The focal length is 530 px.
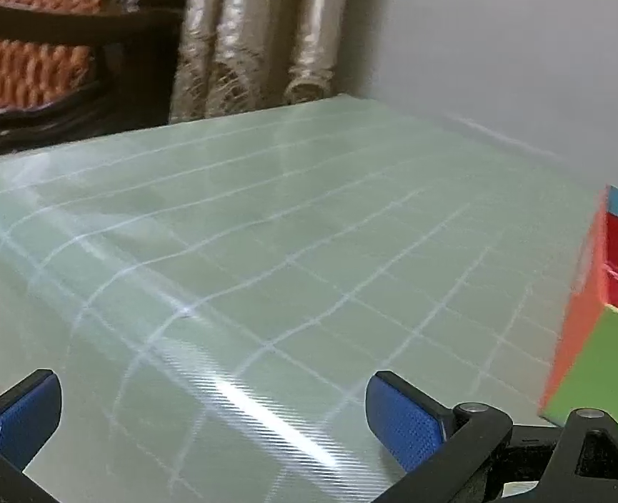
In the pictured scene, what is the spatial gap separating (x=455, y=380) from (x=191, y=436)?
4.28 inches

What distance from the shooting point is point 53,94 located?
2.472 feet

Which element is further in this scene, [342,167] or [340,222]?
[342,167]

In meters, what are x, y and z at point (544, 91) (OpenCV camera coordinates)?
(0.296, -0.190, 0.591)

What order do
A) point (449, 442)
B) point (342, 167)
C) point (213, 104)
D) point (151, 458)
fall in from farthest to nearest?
point (213, 104), point (342, 167), point (151, 458), point (449, 442)

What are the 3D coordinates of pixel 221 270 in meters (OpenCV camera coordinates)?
(-0.040, 0.009, 0.244)

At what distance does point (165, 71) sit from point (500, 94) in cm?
45.8

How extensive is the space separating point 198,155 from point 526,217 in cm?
26.6

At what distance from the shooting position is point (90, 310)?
0.677 ft

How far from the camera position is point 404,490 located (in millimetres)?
73

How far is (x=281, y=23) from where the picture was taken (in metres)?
0.668

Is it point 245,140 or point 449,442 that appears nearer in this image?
point 449,442

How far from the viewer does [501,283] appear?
0.987ft

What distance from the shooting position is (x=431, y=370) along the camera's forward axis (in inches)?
8.45

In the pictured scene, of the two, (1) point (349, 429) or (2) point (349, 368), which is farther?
(2) point (349, 368)

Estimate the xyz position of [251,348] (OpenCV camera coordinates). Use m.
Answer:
(-0.021, 0.037, 0.198)

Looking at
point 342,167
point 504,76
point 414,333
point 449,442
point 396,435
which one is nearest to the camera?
point 449,442

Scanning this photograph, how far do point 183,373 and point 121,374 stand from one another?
29 mm

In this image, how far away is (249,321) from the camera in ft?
0.701

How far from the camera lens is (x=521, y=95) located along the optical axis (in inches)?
23.99

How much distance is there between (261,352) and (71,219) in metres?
0.127

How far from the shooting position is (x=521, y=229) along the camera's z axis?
0.390m

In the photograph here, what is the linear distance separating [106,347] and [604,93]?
23.73 inches
